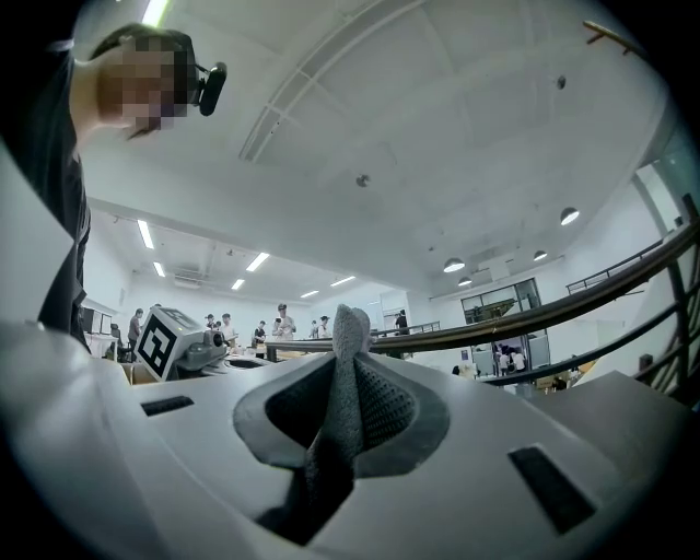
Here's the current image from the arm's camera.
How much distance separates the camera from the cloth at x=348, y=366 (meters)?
0.10
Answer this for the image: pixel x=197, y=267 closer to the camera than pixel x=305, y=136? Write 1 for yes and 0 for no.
0
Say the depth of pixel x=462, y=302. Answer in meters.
6.45
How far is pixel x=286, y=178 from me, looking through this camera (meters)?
2.40
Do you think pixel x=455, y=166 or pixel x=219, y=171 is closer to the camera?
pixel x=219, y=171
